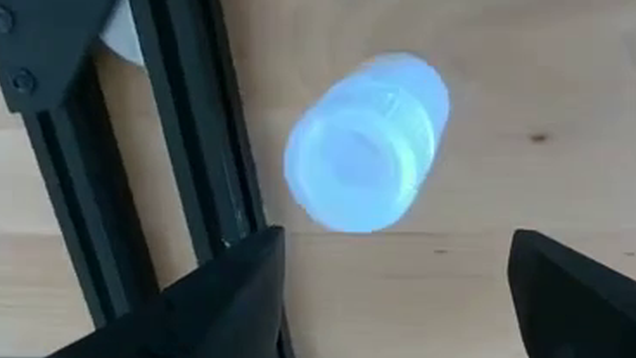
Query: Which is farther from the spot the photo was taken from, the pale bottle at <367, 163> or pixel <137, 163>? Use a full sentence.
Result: Ranking the pale bottle at <367, 163> and pixel <137, 163> by depth, the farther comes out as pixel <137, 163>.
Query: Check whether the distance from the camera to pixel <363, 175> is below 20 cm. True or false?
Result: True
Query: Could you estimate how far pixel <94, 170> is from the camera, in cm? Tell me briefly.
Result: Measured from the camera, pixel <94, 170> is 20.9 cm away.
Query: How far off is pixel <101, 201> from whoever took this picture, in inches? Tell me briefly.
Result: The depth of pixel <101, 201> is 8.3 in.
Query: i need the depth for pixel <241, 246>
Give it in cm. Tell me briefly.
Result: Pixel <241, 246> sits 9.6 cm from the camera.
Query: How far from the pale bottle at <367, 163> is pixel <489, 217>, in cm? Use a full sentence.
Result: Taking depth into account, pixel <489, 217> and the pale bottle at <367, 163> are 7.4 cm apart.
